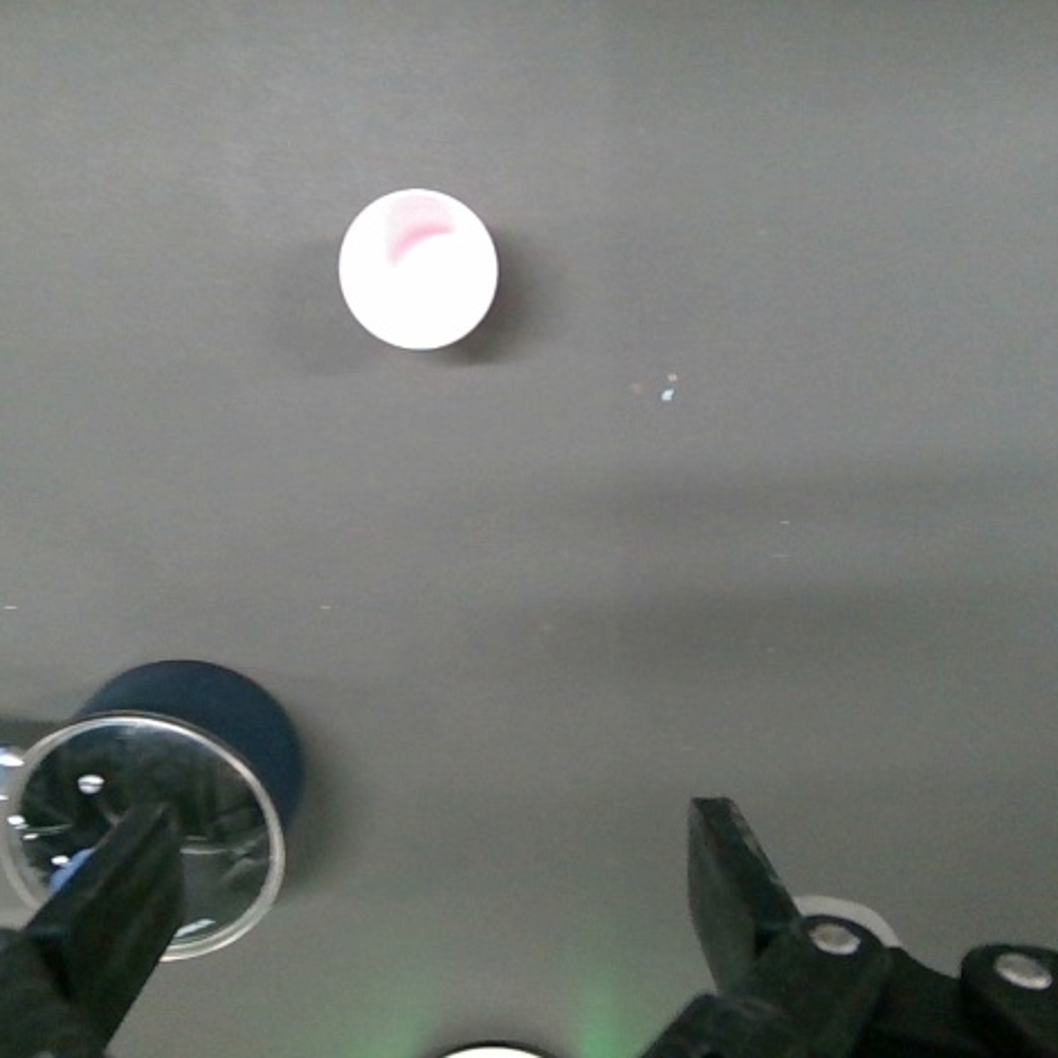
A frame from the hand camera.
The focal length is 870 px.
Edge to edge, the pink cup spans 8.1 centimeters.
